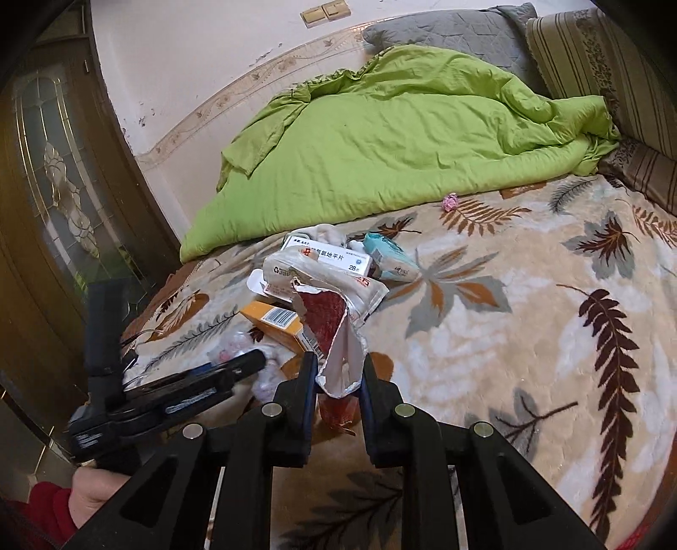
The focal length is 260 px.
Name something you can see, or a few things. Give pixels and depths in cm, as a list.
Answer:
- orange box (276, 321): 24.7 cm

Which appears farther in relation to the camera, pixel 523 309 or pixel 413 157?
pixel 413 157

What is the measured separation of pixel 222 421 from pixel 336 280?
0.589 ft

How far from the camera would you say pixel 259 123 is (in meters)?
0.643

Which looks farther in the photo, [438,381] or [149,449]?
[438,381]

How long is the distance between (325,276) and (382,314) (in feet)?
0.241

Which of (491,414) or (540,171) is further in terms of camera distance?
(540,171)

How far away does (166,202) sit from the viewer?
3.334 ft

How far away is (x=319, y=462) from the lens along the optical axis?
156mm

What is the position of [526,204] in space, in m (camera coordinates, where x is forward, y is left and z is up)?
(0.335, -0.327, 0.150)

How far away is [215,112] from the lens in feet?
2.583

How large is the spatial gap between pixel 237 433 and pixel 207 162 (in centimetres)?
117.1

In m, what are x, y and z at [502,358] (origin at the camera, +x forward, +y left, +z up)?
(0.167, -0.132, -0.052)

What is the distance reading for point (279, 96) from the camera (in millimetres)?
606

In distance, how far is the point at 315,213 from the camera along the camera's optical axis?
54.4cm

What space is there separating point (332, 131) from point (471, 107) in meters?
0.365

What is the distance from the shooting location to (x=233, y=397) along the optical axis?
0.236 metres

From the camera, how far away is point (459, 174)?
0.430 m
